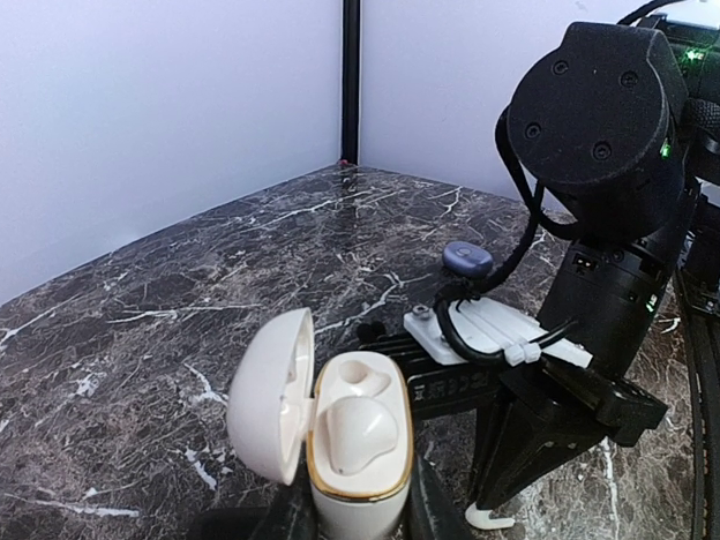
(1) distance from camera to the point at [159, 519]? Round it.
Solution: The camera is 7 in from the point at [159, 519].
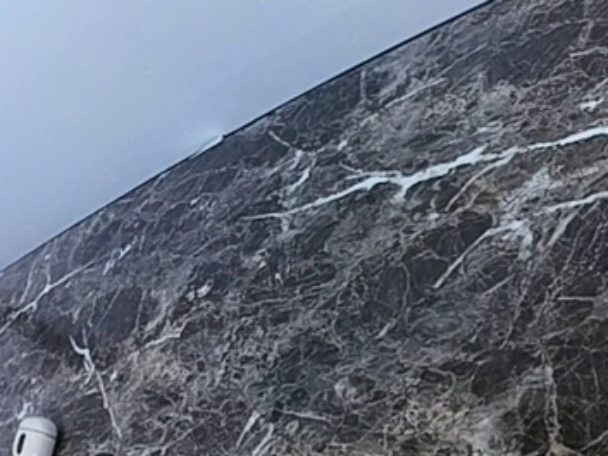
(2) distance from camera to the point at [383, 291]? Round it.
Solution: The camera is 12 in from the point at [383, 291].
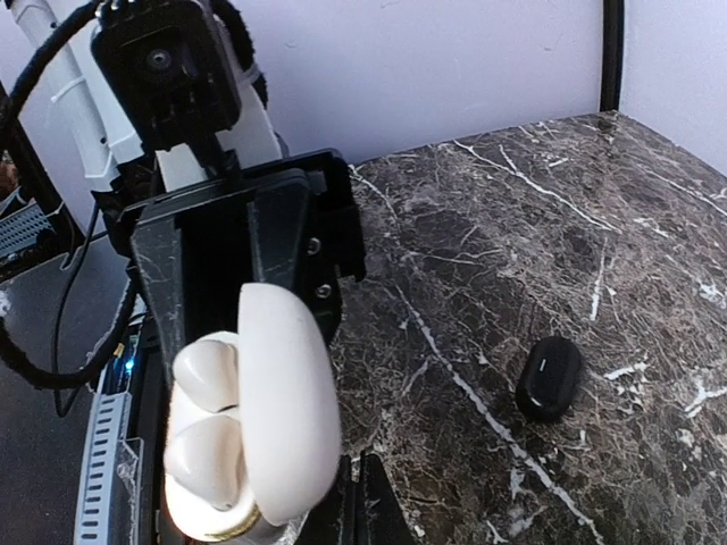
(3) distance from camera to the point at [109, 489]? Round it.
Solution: The camera is 9 in from the point at [109, 489].
